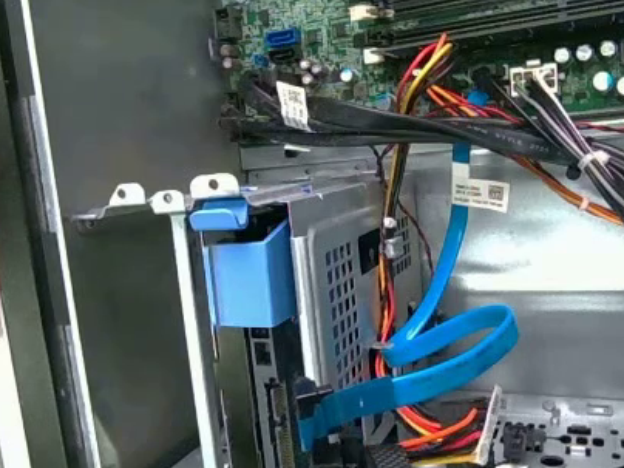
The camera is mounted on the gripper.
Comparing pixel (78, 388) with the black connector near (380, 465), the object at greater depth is pixel (78, 388).
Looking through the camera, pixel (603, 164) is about 208 mm away.
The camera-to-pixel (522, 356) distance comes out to 312 mm.
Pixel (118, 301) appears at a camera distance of 239 mm.
